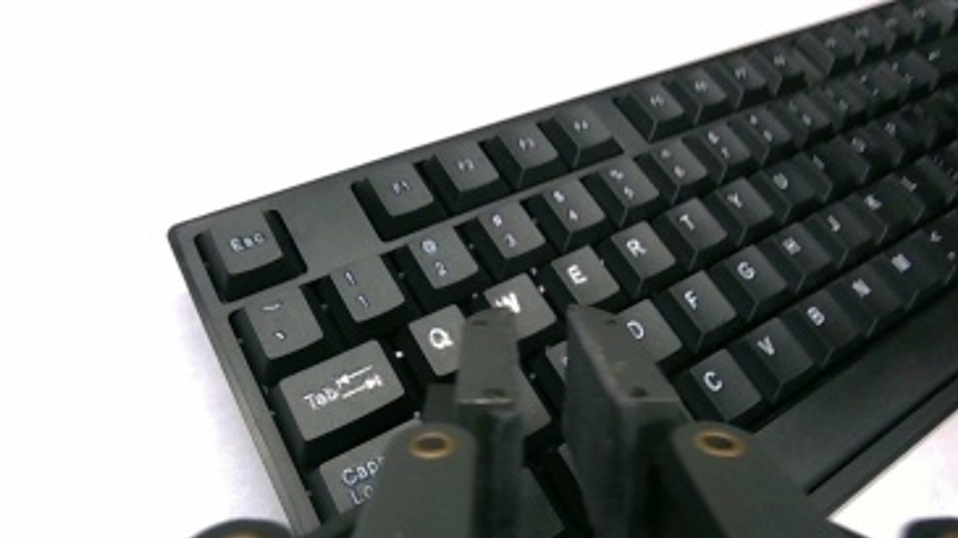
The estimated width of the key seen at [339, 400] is 25 mm.
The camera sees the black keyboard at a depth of 163 mm.
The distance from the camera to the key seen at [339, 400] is 114 mm.
